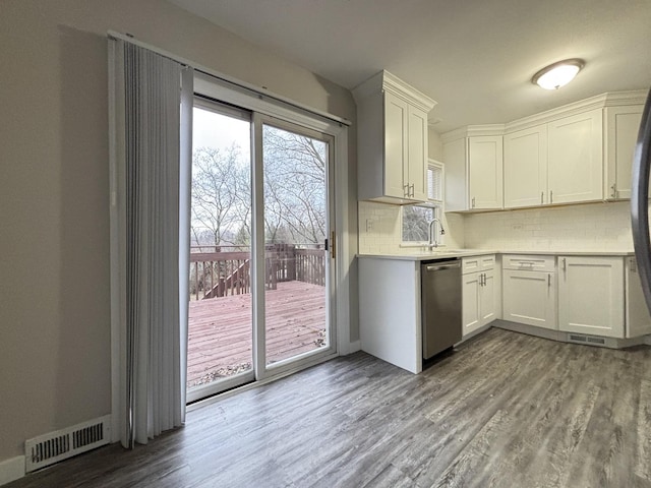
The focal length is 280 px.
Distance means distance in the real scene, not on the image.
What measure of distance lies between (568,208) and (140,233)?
4347 mm

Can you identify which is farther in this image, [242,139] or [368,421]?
[242,139]

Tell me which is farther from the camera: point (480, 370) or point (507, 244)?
point (507, 244)

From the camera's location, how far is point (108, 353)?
153 cm

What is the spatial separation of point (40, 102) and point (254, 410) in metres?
2.04

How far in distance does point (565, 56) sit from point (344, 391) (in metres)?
3.11

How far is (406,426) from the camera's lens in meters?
1.64

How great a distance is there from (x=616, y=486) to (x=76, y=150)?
298 centimetres

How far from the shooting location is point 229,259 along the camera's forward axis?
6.86ft

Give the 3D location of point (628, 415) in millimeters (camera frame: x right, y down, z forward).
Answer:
(1834, 1039, 1703)

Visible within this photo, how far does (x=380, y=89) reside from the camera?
99.5 inches

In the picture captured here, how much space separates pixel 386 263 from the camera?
254 cm

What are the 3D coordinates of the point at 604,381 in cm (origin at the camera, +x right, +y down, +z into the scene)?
(211, 104, 212)

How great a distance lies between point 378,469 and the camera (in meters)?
1.34

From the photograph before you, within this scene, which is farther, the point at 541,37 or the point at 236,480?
the point at 541,37

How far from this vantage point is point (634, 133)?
2.83m

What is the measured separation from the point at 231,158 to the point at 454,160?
118 inches

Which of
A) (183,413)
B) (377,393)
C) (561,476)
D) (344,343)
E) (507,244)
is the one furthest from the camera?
(507,244)

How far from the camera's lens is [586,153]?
301 centimetres

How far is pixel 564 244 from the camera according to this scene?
3393mm

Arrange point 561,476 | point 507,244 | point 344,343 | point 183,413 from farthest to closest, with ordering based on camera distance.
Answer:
1. point 507,244
2. point 344,343
3. point 183,413
4. point 561,476

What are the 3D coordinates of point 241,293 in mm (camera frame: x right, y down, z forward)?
(-644, 379, 2156)

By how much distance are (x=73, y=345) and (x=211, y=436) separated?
868 millimetres
